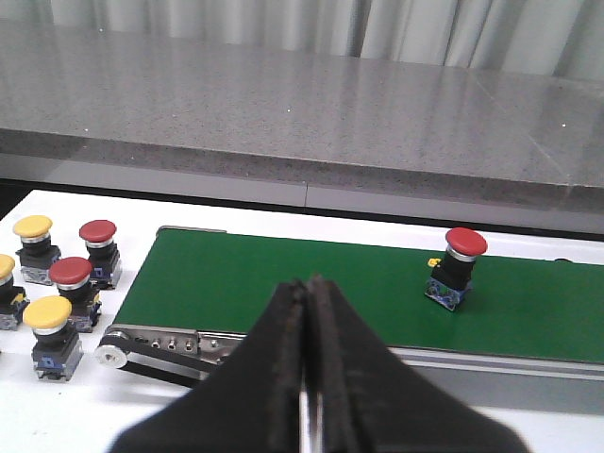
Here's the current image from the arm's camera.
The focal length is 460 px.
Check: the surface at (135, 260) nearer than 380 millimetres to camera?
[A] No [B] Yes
[A]
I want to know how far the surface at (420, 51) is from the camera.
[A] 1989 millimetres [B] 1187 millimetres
[B]
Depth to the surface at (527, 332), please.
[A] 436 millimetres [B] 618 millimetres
[A]
